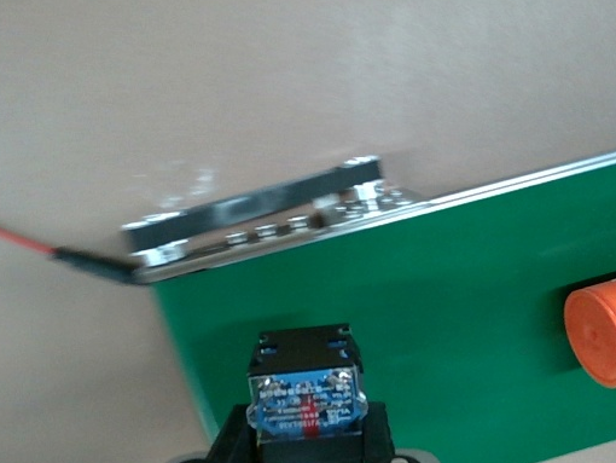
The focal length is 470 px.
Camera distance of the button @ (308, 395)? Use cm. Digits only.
13.9
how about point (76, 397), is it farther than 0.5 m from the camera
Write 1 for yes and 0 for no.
0
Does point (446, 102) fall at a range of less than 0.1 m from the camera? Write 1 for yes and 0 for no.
0
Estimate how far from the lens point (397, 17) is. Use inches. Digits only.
10.1
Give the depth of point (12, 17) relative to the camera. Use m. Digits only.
0.250
